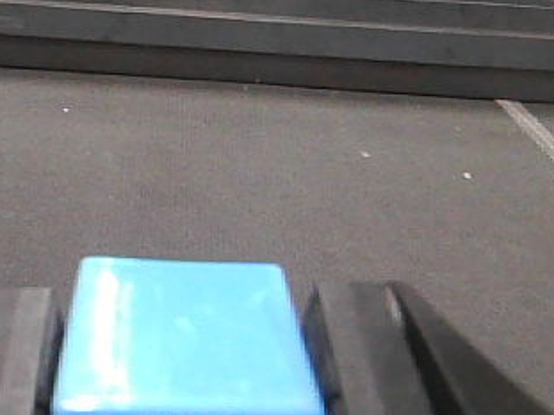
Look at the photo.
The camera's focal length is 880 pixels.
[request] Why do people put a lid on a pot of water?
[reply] A lid traps heat and steam, so the water boils faster.
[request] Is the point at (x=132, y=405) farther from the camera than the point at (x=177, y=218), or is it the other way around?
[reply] point at (x=177, y=218)
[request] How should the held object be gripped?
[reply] Gently and evenly on both sides.
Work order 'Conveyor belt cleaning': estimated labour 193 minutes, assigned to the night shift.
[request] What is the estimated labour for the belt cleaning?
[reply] The estimated labour is 193 minutes.
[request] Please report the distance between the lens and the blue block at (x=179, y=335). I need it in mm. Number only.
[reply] 101
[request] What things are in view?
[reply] A glossy light blue block, dark gripper fingers, a dark grey surface with a few white specks, a pale strip and a dark ledge at the back.
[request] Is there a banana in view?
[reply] No, there isn't.
